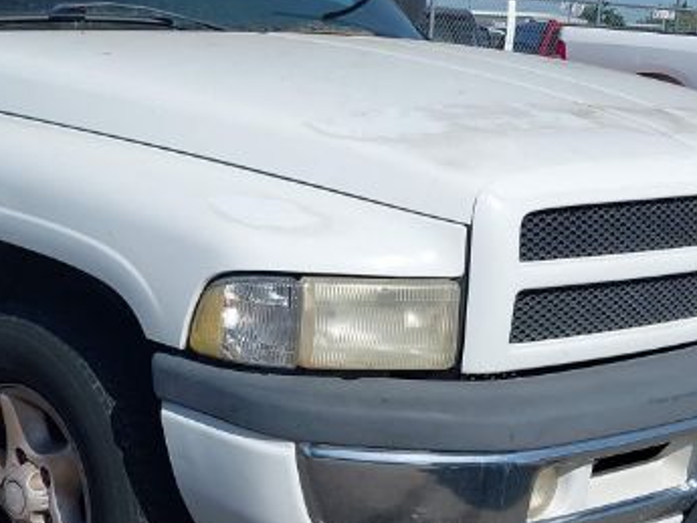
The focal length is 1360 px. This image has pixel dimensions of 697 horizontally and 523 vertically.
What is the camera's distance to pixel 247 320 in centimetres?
246

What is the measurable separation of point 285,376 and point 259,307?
132 mm

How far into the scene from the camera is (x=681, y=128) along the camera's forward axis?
10.2 feet

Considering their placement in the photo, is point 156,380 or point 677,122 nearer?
point 156,380

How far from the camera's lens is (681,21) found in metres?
18.7

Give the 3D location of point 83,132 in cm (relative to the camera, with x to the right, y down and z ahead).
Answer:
(-56, -27, 283)

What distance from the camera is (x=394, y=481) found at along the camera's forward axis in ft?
8.00

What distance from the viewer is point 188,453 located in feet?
8.27

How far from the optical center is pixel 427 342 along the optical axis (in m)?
2.51

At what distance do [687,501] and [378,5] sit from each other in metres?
2.09

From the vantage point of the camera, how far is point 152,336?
2.54m

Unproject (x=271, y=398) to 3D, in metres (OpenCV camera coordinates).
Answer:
(-0.14, 0.24, 2.42)

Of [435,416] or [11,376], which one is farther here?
[11,376]

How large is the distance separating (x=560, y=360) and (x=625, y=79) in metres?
1.33

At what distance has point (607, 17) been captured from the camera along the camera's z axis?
56.1 ft

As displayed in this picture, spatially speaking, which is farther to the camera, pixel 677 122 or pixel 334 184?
pixel 677 122

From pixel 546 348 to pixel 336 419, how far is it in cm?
45

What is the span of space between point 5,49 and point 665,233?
1525mm

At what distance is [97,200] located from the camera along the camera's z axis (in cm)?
266

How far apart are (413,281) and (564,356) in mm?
359

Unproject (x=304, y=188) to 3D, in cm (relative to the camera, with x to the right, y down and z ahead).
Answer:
(-8, -14, 256)
